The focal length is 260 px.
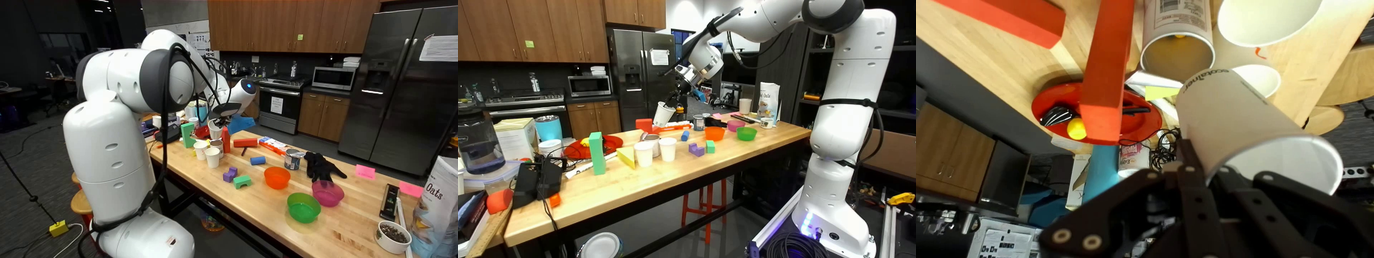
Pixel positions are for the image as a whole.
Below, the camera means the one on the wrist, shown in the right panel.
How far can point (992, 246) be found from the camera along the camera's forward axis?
350.4 centimetres

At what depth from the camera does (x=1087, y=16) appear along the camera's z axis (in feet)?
1.08

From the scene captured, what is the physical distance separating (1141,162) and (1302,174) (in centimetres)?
46.7

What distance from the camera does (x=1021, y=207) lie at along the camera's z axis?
3.79m

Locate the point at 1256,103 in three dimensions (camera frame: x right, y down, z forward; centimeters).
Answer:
(6.2, -1.4, 14.7)

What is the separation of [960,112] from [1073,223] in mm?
3044

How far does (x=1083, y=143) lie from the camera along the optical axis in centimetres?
67.9

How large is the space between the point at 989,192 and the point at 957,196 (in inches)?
15.30

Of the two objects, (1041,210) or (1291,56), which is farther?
(1041,210)

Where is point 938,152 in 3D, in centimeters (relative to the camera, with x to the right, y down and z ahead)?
(-191.5, 21.7, 243.0)

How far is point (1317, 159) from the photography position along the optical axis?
15.3 cm

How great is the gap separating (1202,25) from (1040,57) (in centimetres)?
26.8

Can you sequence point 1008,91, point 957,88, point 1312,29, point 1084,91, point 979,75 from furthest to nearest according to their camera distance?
1. point 957,88
2. point 1008,91
3. point 979,75
4. point 1312,29
5. point 1084,91

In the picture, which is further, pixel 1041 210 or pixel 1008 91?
pixel 1041 210

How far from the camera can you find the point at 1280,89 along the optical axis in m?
0.46

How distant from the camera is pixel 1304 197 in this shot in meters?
0.10

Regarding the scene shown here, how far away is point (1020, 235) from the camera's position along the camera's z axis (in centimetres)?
369.6
